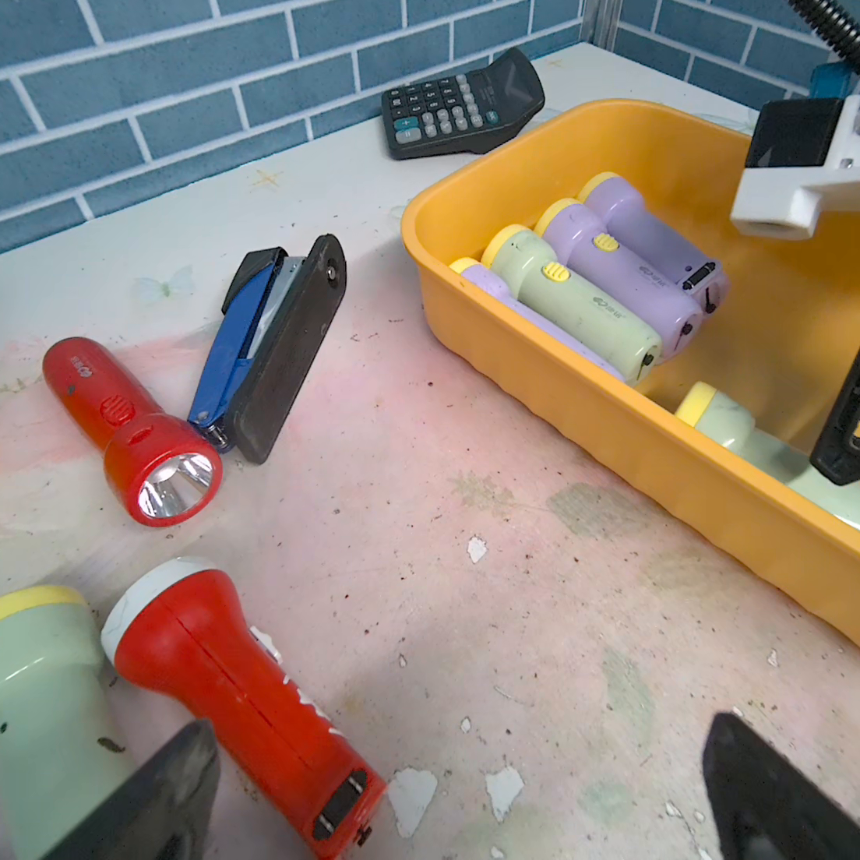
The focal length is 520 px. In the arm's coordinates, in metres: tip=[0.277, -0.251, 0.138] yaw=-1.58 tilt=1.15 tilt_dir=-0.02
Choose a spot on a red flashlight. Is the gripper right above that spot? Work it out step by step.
Red flashlight: at (239, 695)
Going straight down, the gripper lands at: (451, 806)
Offset right in the picture: about -0.076 m
Offset up in the picture: about 0.028 m
Picture right, in the arm's axes = (cos(yaw), sin(yaw)) = (cos(-1.58), sin(-1.58)) = (-0.009, -1.000)
Picture up, in the arm's axes = (-sin(yaw), cos(yaw)) = (1.000, -0.009)
Move = offset right * picture right + offset up * picture up = -0.076 * (-0.009, -1.000) + 0.028 * (1.000, -0.009) = (0.029, 0.076) m
Goal = tip + move = (0.277, -0.251) + (0.029, 0.076) = (0.306, -0.175) m
Distance to move = sqrt(0.029^2 + 0.076^2) = 0.081 m
Lined up (within 0.02 m)? 0.081 >= 0.02, so no
